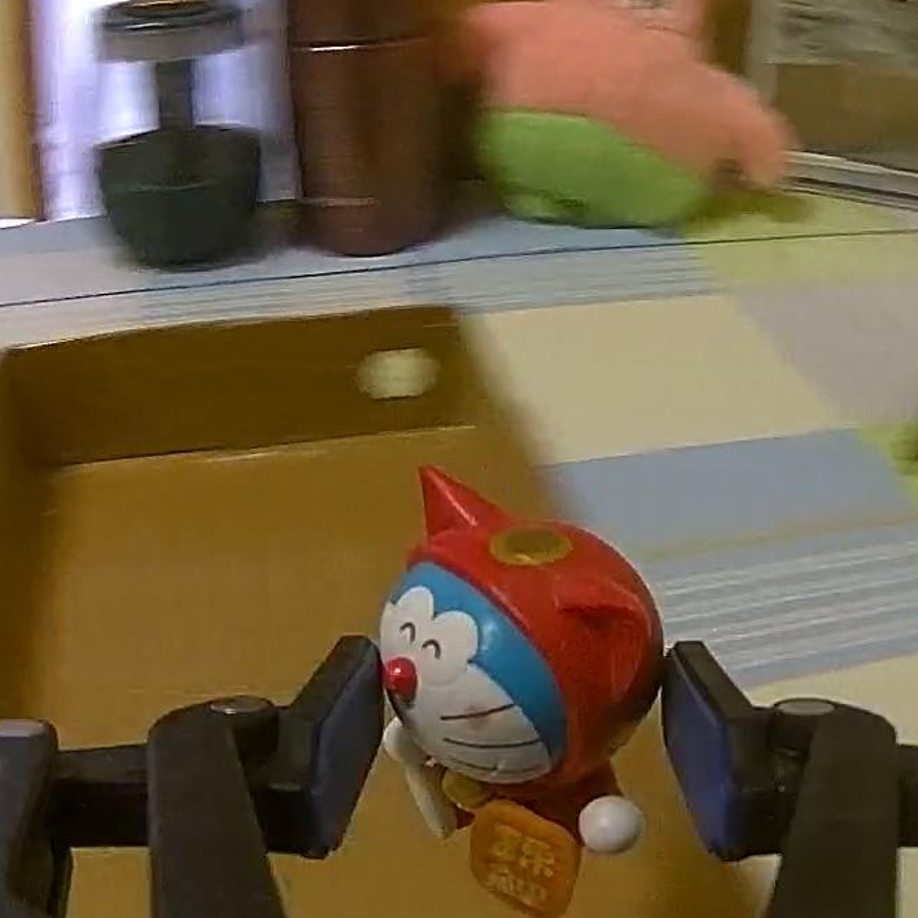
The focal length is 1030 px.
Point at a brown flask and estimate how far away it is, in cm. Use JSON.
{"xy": [360, 2], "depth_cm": 56.4}
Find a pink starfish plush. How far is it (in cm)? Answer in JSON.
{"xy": [611, 51], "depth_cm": 60.2}
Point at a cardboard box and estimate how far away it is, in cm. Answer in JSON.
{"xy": [169, 522], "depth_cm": 40.7}
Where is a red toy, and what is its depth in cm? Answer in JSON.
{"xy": [520, 640], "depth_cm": 13.7}
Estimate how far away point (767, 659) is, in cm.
35.4
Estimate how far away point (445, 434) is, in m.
0.468
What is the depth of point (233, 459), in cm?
44.6
